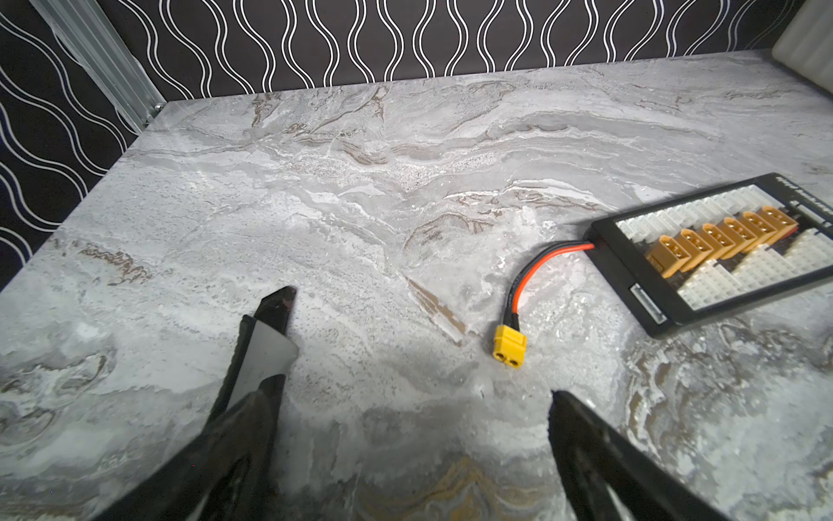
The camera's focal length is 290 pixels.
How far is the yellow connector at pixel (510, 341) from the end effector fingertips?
Approximately 7.2 centimeters.
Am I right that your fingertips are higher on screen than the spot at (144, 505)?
Yes.
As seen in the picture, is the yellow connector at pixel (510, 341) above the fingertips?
Yes.
